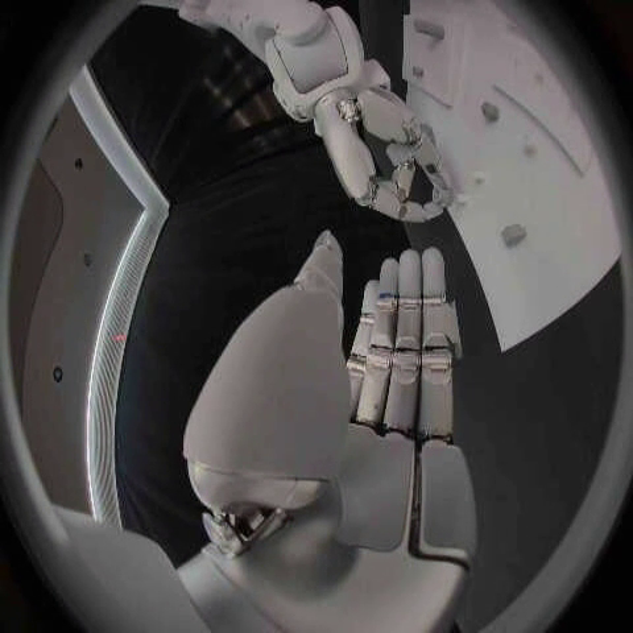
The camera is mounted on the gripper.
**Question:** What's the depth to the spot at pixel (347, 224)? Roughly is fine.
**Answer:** Approx. 87 cm

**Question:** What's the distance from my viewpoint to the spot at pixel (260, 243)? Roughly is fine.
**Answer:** Approx. 90 cm

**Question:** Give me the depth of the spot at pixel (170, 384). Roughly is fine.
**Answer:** Approx. 68 cm

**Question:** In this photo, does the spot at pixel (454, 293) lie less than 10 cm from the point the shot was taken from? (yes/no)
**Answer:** No

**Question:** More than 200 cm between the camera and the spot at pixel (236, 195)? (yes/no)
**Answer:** No

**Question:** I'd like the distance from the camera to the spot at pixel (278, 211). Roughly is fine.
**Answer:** Approx. 98 cm

